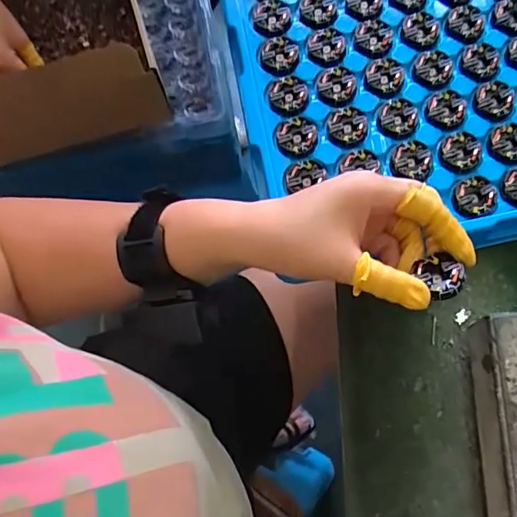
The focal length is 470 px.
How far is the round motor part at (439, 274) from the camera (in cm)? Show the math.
Edge pixels: (427, 257), (455, 296)
Actual size ≈ 2.9 cm
Size in pixels = √((455 − 427)² + (296 − 257)²) = 48 px
Distance from the camera = focal length × actual size ÷ size in pixels = 470 × 2.9 ÷ 48 = 28.4 cm
